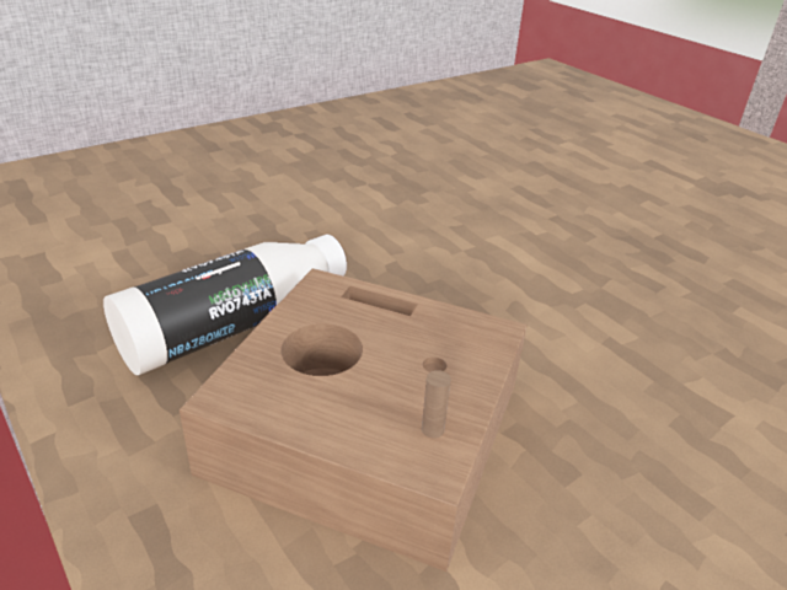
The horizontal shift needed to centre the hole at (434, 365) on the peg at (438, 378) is 4.3 cm.
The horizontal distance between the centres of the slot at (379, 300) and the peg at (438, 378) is 9.9 cm.
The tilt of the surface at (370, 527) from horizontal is 90°.
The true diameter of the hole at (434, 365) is 1.2 cm.
